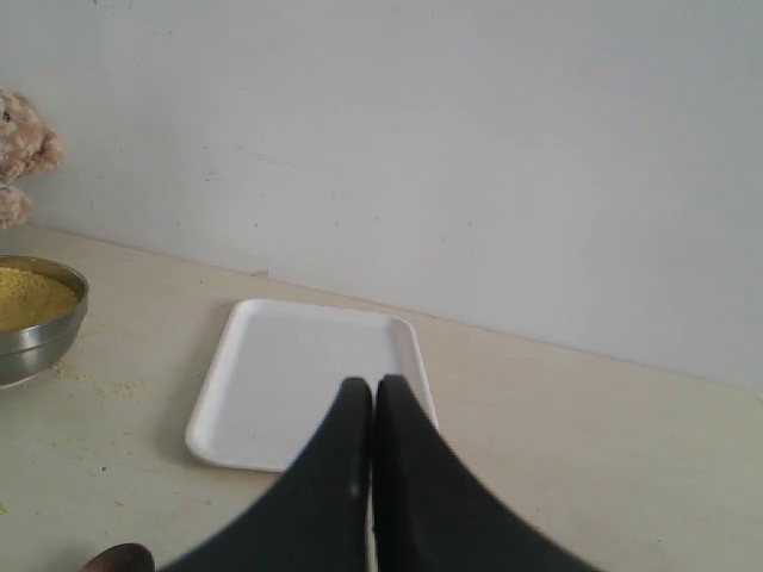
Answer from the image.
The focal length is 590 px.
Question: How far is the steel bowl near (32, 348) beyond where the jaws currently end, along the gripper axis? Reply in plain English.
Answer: The forward offset of the steel bowl near (32, 348) from the gripper's fingertips along the gripper's pointing direction is 28.5 cm.

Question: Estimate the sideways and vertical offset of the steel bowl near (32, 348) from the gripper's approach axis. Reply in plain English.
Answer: In the tool frame, pointing the fingers straight at the steel bowl near (32, 348) calls for a shift of 24.9 cm to the left and 13.9 cm down.

